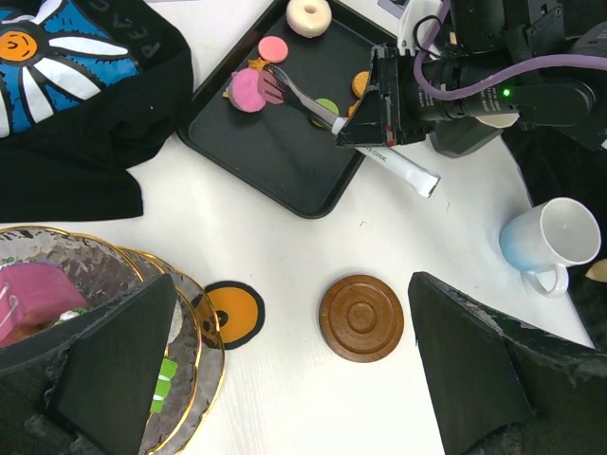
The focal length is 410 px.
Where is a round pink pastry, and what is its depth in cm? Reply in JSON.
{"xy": [247, 100], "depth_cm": 54.6}
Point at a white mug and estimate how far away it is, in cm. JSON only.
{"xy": [551, 236], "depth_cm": 54.8}
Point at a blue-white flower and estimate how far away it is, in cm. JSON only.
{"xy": [23, 63], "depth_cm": 44.0}
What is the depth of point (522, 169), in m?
0.63
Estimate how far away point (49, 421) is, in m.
0.07
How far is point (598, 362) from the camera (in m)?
0.07
